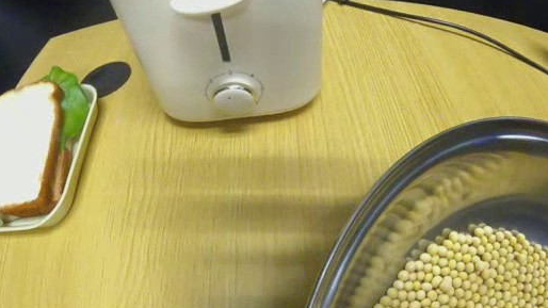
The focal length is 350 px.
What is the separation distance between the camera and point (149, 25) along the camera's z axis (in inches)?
6.49

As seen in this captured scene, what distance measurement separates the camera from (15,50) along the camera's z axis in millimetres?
437

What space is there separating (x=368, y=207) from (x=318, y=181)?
0.085 metres

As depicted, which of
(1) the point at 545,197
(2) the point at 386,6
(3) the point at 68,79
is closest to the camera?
(1) the point at 545,197

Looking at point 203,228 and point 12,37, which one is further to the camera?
point 12,37

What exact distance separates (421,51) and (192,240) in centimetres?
27.8

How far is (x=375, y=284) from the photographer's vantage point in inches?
6.24

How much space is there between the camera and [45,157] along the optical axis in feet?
0.642

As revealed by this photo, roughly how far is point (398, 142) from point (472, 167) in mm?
73

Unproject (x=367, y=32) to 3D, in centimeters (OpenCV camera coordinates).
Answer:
(9.1, -14.2, 31.6)

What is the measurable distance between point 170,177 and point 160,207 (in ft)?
0.081

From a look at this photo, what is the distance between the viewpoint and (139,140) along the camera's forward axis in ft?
0.787

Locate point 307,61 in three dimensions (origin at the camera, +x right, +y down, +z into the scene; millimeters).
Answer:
(21, -67, 208)

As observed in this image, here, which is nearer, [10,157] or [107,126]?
[10,157]

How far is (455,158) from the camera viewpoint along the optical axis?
14.9 cm

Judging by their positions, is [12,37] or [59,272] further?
[12,37]

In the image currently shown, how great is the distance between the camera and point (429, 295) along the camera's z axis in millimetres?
159

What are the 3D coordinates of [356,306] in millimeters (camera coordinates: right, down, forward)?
(42, 84, 150)

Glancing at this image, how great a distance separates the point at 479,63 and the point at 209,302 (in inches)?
13.32

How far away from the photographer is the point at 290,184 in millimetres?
209

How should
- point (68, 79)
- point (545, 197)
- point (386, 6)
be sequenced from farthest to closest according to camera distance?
point (386, 6) → point (68, 79) → point (545, 197)

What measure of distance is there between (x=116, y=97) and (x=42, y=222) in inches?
5.48

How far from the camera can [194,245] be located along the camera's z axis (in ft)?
0.611
